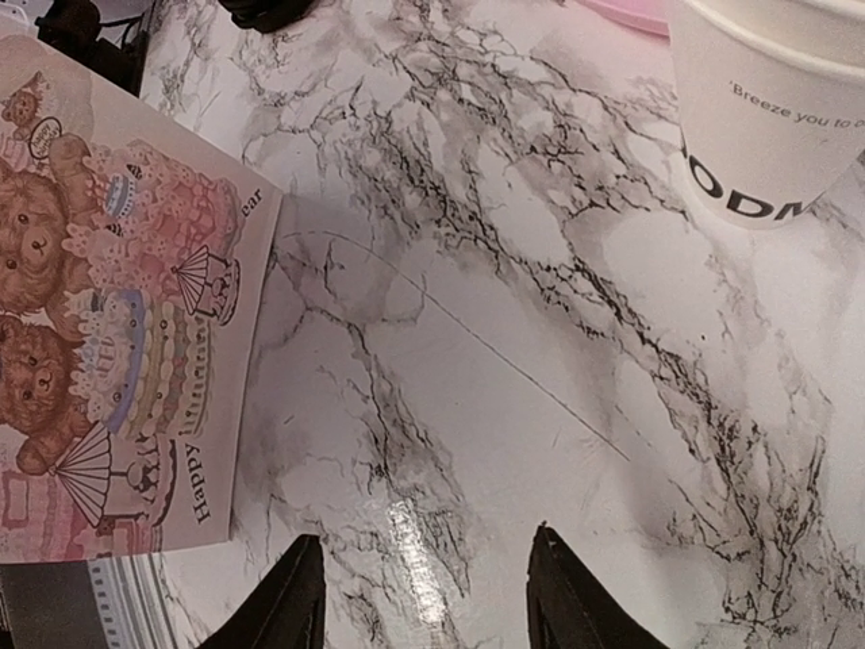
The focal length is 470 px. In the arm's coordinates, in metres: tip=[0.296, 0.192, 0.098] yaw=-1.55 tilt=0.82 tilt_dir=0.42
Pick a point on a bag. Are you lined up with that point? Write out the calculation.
Bag: at (122, 298)
Spot straight below the gripper: (513, 509)
Offset right in the picture ≈ -0.143 m
Offset up in the picture ≈ 0.084 m
Picture right, in the arm's axes = (cos(yaw), sin(yaw)) = (cos(-1.55), sin(-1.55)) = (0.021, -1.000)
Picture up, in the arm's axes = (-sin(yaw), cos(yaw)) = (1.000, 0.021)
Move = offset right × picture right + offset up × picture up = -0.143 × (0.021, -1.000) + 0.084 × (1.000, 0.021) = (0.081, 0.145) m
Goal = tip + move = (0.296, 0.192) + (0.081, 0.145) = (0.377, 0.337) m
Distance to move = √(0.081² + 0.145²) = 0.166 m
Lined up (within 0.02 m)? 0.166 ≥ 0.02, so no
